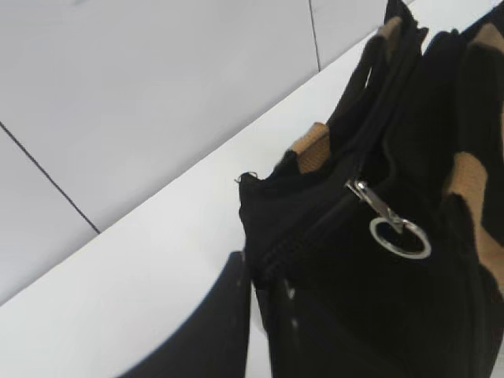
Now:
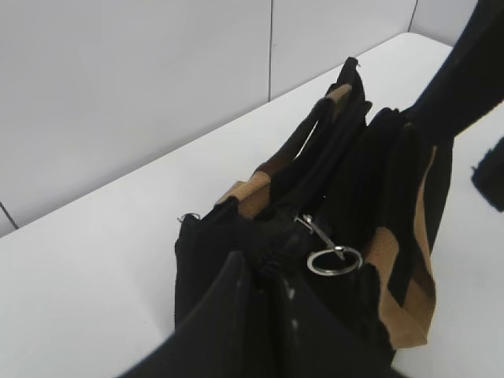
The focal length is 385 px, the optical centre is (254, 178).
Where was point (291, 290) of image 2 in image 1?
on the gripper
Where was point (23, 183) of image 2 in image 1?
[96, 190]
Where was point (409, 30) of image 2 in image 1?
out of view
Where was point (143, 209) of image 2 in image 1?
[209, 197]
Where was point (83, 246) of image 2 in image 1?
[159, 241]
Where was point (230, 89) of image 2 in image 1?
[276, 64]
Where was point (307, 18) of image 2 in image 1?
out of view
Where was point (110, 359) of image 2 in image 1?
hidden
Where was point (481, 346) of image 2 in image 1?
out of view
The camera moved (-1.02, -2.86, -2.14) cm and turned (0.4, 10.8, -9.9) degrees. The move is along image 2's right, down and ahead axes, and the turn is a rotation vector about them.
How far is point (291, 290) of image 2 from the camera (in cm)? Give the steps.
In image 1: it moves with the camera, so can't triangulate
Depth by eye ≈ 9.3 cm
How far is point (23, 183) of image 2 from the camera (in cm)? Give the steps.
In image 1: (96, 190)
Lens distortion: small
Without the rotation = (96, 190) rotated by (-0.4, -10.8, 9.9) degrees = (3, 157)
Disparity in y = 157 - 183 = -26 px
Pixels from centre = 157 - 178 = -21 px
Depth = (focal length * move down - pixels from centre * move ahead) / disparity = (385 * (-2.86) - (-21) * (-2.14)) / (-26) = (-1101.1 - 44.94) / (-26) = -1146.04 / (-26) = 44.1 cm
